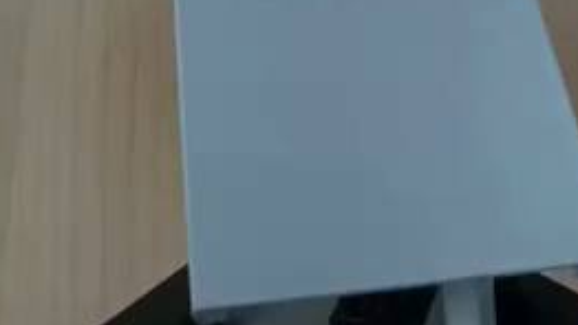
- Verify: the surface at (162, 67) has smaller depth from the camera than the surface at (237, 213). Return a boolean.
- False
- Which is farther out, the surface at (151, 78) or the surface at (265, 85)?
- The surface at (151, 78).
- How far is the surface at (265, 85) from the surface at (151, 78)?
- 6.5 centimetres.
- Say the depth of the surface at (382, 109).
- 9.1 centimetres.
